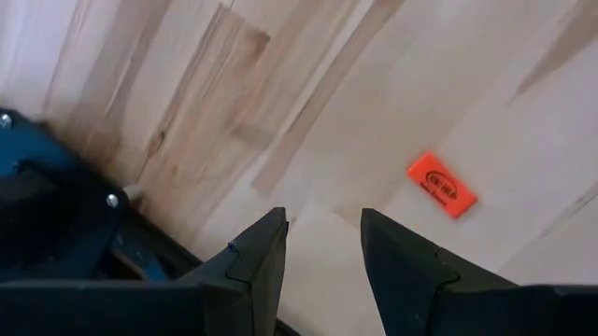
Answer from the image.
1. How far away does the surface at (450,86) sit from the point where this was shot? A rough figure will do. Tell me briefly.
Seen from the camera, the surface at (450,86) lies at a depth of 18 cm.
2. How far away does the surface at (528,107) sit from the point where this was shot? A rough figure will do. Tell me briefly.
Seen from the camera, the surface at (528,107) lies at a depth of 17 cm.
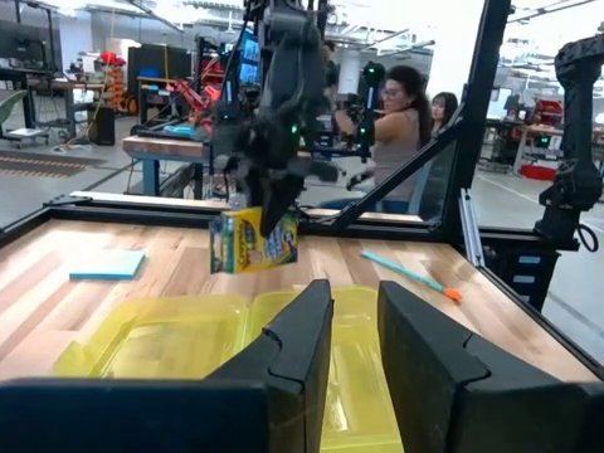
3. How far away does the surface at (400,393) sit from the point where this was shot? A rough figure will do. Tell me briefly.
Seen from the camera, the surface at (400,393) lies at a depth of 8 cm.
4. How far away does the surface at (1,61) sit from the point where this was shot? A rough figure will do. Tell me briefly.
Seen from the camera, the surface at (1,61) lies at a depth of 431 cm.
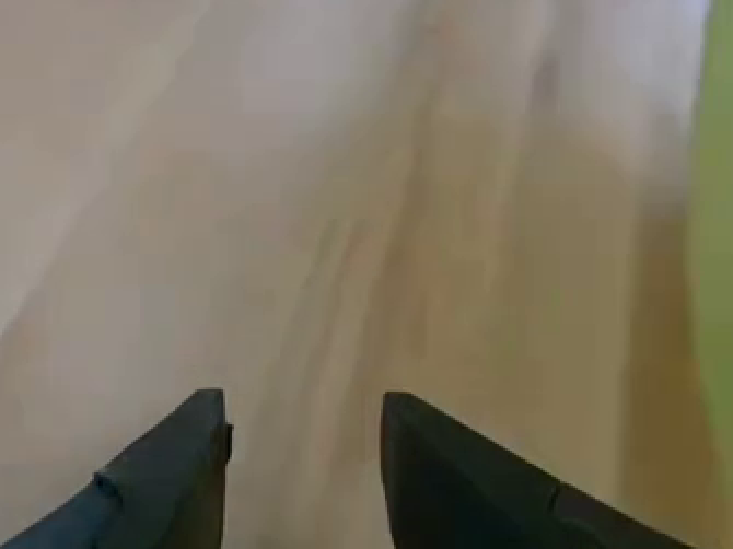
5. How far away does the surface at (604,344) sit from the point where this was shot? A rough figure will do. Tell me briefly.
Seen from the camera, the surface at (604,344) lies at a depth of 19 cm.
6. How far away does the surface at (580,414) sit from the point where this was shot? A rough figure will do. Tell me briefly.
Seen from the camera, the surface at (580,414) lies at a depth of 17 cm.
